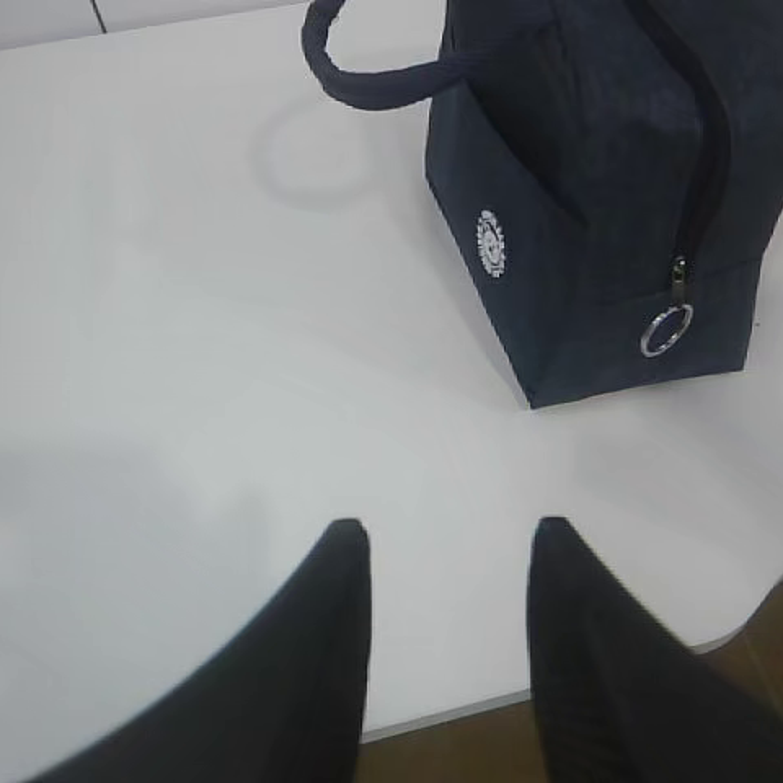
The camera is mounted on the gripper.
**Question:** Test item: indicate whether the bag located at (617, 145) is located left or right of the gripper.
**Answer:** right

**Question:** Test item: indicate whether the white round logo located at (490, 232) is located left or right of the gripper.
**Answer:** right

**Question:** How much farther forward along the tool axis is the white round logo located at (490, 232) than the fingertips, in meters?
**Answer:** ~0.304 meters

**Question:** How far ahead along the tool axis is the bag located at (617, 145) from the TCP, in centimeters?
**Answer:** ~20.9 centimeters

